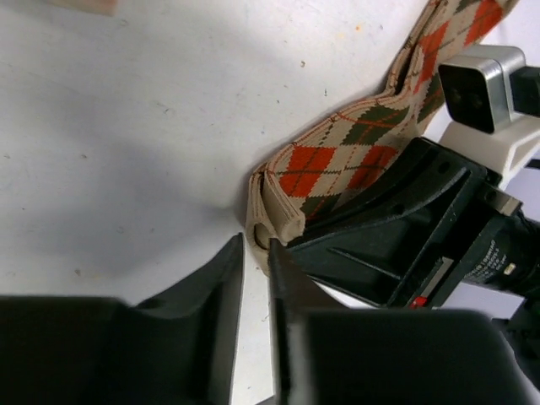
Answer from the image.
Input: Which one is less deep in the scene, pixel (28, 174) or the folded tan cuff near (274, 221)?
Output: It looks like pixel (28, 174) is nearer.
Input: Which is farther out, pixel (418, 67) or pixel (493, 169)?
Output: I'd go with pixel (418, 67).
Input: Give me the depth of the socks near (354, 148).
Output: 8.8 inches, roughly.
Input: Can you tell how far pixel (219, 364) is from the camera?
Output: 3.2 inches from the camera.
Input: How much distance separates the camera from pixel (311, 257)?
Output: 8.1 inches, roughly.
